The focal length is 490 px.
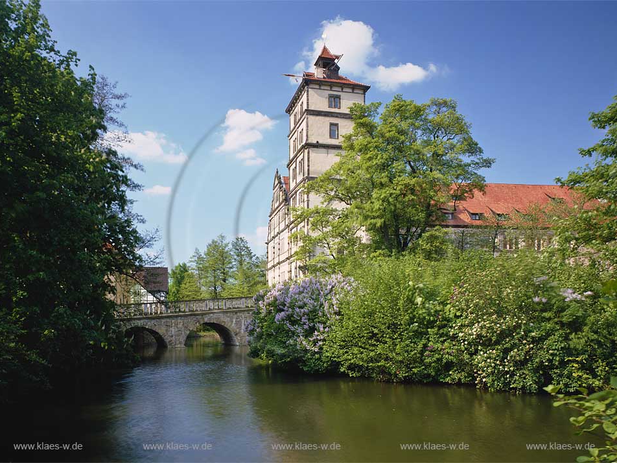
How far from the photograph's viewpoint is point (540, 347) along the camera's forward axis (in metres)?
16.6

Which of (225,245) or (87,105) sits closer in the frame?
(87,105)

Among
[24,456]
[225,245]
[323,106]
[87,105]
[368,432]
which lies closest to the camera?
[24,456]

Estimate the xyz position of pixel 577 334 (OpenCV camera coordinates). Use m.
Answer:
(9.03, 3.45, 16.33)

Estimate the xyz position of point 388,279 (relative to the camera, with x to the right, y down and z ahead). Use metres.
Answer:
(3.21, 1.91, 19.47)

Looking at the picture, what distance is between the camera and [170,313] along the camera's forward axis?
38.5 m

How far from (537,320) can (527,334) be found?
70 centimetres

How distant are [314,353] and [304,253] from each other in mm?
12560

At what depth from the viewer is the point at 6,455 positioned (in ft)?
33.9

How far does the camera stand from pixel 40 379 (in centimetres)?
1413

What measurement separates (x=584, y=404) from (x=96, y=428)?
12.7 metres

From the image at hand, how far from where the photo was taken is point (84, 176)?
52.1ft

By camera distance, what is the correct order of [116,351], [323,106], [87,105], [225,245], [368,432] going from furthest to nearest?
[225,245] > [323,106] > [116,351] > [87,105] > [368,432]

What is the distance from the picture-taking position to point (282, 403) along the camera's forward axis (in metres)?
16.1

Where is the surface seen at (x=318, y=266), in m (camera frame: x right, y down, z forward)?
(0.65, 2.30, 31.63)

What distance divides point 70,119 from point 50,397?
9.97m

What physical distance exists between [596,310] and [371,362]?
27.5 ft

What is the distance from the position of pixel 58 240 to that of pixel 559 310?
16.3 metres

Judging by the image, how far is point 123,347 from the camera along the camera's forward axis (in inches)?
866

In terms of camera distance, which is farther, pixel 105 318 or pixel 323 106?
pixel 323 106

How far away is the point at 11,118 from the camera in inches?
508

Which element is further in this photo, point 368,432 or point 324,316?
point 324,316

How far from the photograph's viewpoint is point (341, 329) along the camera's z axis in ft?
67.6
